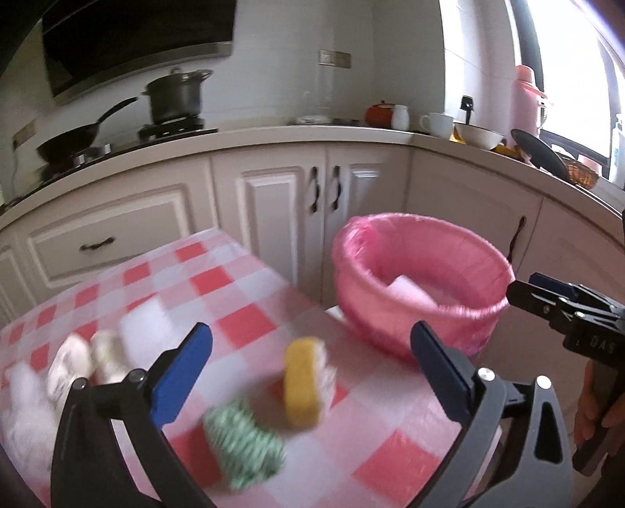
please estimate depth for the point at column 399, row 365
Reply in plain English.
It's about 217 millimetres away.
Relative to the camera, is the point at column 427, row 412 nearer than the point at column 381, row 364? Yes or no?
Yes.
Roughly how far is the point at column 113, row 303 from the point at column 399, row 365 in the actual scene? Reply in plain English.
Somewhere around 401 millimetres.
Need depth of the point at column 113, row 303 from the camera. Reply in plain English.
Depth: 274 millimetres.
